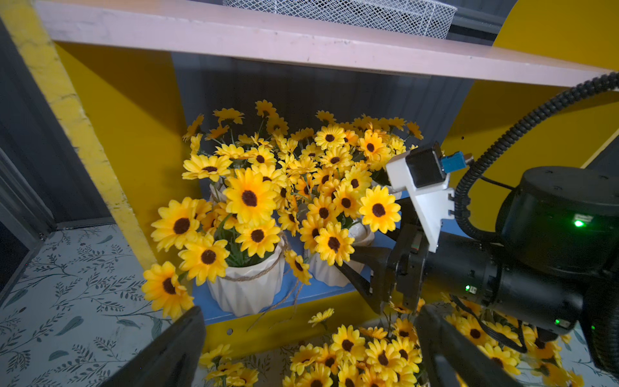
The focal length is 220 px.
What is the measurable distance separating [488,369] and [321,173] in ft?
0.72

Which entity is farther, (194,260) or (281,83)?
(281,83)

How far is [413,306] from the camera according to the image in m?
0.20

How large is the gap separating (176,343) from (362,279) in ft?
0.63

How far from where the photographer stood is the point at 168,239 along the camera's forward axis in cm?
14.5

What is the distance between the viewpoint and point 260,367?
13.26 inches

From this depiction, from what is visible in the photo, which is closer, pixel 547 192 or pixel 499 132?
pixel 547 192

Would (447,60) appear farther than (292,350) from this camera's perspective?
No

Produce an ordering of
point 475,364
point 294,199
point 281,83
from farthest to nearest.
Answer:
point 281,83, point 294,199, point 475,364

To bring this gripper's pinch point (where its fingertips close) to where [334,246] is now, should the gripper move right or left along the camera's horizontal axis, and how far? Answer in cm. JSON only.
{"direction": "right", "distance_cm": 2.3}

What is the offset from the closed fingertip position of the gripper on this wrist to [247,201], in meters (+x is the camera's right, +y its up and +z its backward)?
(-0.041, 0.045, -0.050)

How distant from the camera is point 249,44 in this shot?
0.348 feet

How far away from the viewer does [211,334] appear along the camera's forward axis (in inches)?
13.78

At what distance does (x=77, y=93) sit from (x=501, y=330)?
1.506ft

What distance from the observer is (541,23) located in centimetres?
30.5

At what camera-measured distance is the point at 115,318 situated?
359mm

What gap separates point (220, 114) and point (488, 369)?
30.0cm

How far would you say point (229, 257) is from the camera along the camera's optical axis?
0.21 metres

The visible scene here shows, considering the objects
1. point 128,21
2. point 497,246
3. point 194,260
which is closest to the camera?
point 128,21

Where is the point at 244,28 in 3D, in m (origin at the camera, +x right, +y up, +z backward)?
(-0.031, 0.073, -0.102)

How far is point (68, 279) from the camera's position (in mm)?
395

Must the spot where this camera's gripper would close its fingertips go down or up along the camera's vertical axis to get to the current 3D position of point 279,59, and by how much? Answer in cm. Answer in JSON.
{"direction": "up", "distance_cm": 11.6}

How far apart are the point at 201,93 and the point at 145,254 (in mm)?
373

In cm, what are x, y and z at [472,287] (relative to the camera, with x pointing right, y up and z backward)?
(14.5, -7.8, -19.2)

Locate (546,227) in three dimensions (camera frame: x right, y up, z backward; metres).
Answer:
(0.167, -0.023, -0.152)

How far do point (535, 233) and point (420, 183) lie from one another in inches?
3.29

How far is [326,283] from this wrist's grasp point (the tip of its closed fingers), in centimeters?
21.2
